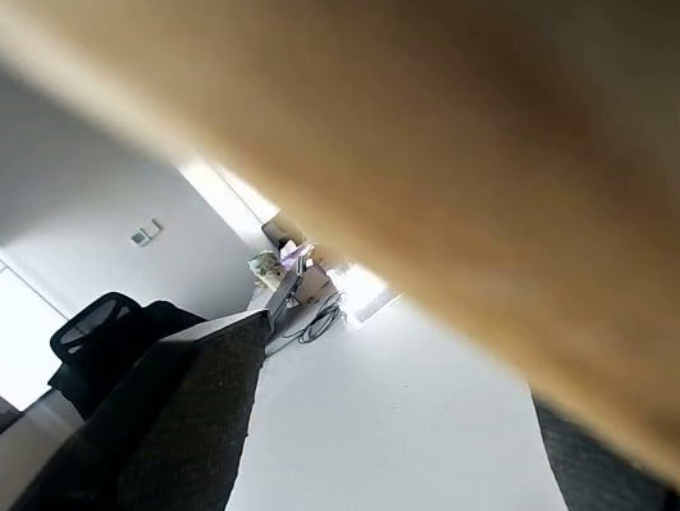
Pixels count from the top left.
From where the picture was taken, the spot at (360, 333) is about 55.6 cm away.
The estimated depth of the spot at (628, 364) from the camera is 4.9 cm.
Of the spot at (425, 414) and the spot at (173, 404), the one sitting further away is the spot at (425, 414).
